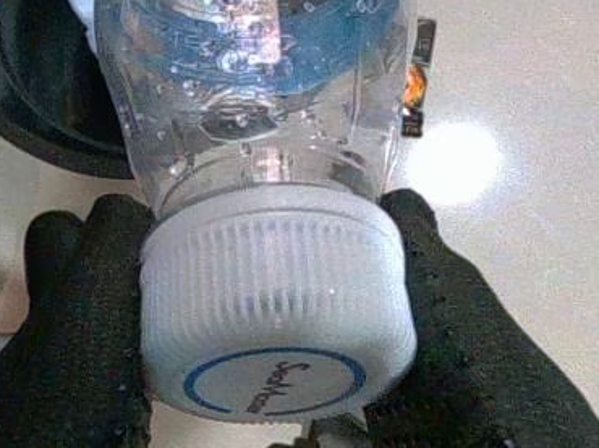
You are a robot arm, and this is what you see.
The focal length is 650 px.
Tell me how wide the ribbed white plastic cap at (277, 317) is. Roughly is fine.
1 in
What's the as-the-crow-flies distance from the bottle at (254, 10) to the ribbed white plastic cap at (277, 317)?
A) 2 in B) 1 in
A)
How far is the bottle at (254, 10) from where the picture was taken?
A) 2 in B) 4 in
B)
